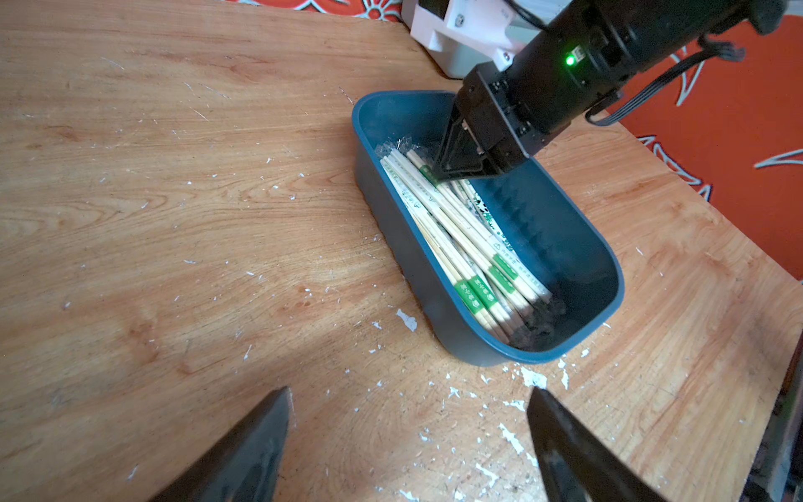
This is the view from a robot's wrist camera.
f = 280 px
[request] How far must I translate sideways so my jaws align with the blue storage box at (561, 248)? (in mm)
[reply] right 149mm
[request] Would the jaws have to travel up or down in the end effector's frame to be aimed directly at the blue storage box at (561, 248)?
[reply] down
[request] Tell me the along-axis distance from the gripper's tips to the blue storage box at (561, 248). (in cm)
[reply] approximately 17.4cm
